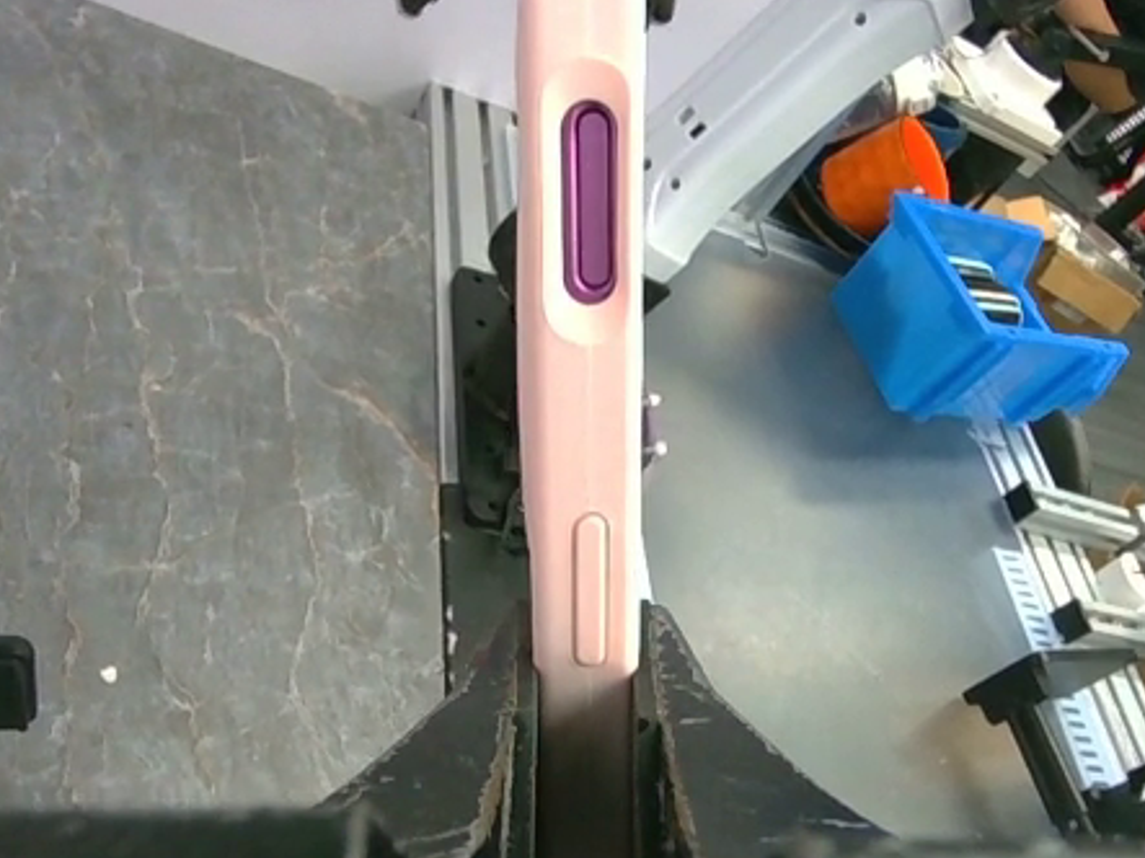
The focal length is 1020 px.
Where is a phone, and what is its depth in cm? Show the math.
Pixel: (585, 257)
Endpoints: (520, 409), (639, 409)
Size in the image = 639 - 520 = 119 px
Real size: about 1.2 cm
Distance from the camera = focal length * real size / size in the image = 1020 * 1.2 / 119 = 10.3 cm
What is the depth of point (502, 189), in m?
0.751
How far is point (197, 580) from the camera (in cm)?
46.4
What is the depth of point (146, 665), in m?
0.431
